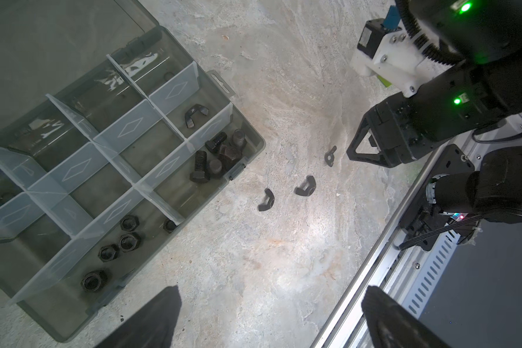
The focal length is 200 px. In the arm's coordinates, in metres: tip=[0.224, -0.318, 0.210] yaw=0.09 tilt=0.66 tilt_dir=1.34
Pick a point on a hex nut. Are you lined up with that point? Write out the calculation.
Hex nut: at (108, 253)
Where the gripper would land, going straight down: (241, 239)
Error right in the image ~ -0.166 m
Error up in the image ~ -0.010 m
Image right, in the arm's axes = (cos(yaw), sin(yaw)) = (cos(0.09), sin(0.09)) = (0.996, 0.090)
Image up, in the arm's axes = (-sin(yaw), cos(yaw)) = (-0.090, 0.996)
Move = error right * image right + error up * image up = -0.166 * (0.996, 0.090) + (-0.010) * (-0.090, 0.996) = (-0.164, -0.025) m
Target = tip + move = (0.224, -0.318) + (-0.164, -0.025) = (0.060, -0.343) m
Length of the move = sqrt((-0.164)**2 + (-0.025)**2) = 0.166 m
Lined up (within 0.02 m)? 0.166 >= 0.02, so no
